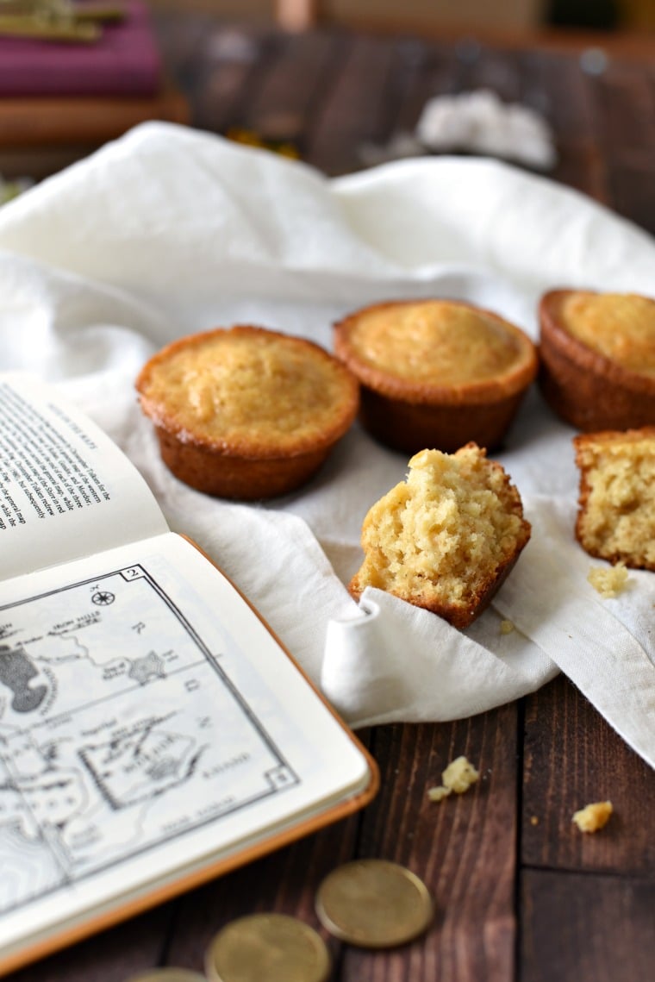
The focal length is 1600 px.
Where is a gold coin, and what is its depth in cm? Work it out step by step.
Pixel: (374, 903)
Opposite edges: (316, 898), (433, 910)
Apparent size = √((433 − 316)² + (910 − 898)²) = 118 px
True size ≈ 2.4 cm
Distance from the camera = focal length × true size ÷ apparent size = 1600 × 2.4 ÷ 118 = 32.5 cm
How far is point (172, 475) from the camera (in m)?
0.430
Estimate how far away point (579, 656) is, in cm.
37.8
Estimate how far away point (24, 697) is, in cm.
34.8
